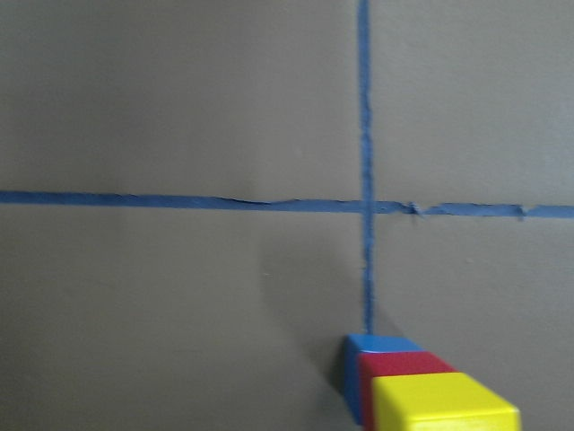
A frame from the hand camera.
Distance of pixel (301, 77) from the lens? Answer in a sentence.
The distance from the camera to pixel (301, 77) is 33 cm.
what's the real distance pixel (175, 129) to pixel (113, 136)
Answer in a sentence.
Between pixel (175, 129) and pixel (113, 136), the distance is 5 cm.
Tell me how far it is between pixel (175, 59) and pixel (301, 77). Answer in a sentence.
Pixel (301, 77) lies at a distance from pixel (175, 59) of about 10 cm.
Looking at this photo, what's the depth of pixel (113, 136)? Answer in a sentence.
The depth of pixel (113, 136) is 33 cm.
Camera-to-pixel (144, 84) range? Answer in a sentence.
In this image, the depth of pixel (144, 84) is roughly 33 cm.
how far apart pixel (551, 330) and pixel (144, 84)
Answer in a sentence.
Pixel (551, 330) and pixel (144, 84) sit about 38 cm from each other.
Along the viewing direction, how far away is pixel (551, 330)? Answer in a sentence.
In camera coordinates, pixel (551, 330) has a depth of 33 cm.
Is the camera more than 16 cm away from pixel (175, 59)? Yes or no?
Yes
